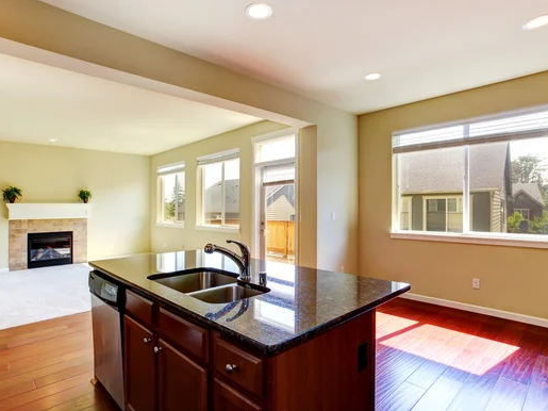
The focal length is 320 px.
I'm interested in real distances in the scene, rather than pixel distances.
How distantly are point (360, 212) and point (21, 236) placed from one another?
6.83m

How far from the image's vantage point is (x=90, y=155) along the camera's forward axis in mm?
7366

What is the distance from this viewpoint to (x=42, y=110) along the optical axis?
435cm

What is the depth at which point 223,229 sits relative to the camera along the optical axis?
596 cm

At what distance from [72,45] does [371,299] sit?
2.57 metres

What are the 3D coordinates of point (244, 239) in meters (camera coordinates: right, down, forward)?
(-0.53, 0.59, 5.58)

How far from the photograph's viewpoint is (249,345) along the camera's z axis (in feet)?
3.38

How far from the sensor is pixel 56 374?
7.98ft

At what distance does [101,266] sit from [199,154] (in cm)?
478

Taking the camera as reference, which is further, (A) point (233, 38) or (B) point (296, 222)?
(B) point (296, 222)

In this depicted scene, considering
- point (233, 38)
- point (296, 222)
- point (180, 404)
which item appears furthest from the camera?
point (296, 222)

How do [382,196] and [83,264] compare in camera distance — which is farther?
[83,264]

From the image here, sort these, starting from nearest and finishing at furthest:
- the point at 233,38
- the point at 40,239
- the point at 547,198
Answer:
the point at 233,38 → the point at 547,198 → the point at 40,239

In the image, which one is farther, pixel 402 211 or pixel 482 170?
pixel 402 211

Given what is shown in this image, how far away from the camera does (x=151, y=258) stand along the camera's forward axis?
96.8 inches

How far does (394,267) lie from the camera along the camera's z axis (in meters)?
4.50

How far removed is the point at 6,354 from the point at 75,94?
2873mm

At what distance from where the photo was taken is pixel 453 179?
407 centimetres

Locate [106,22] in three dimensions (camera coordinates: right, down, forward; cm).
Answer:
(-127, -139, 235)

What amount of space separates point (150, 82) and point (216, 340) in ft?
7.68

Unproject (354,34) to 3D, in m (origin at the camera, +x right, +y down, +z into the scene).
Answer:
(0.66, -1.39, 2.59)

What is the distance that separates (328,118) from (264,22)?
2.15m

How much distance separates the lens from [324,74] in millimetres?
3352
